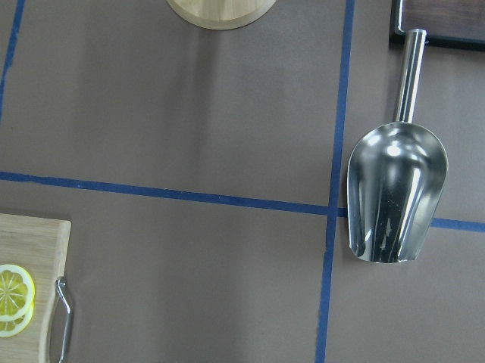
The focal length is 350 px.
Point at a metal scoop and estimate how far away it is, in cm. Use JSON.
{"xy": [398, 164], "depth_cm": 35.3}
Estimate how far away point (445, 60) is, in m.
0.40
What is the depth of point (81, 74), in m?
0.42
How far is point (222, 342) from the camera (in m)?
0.38
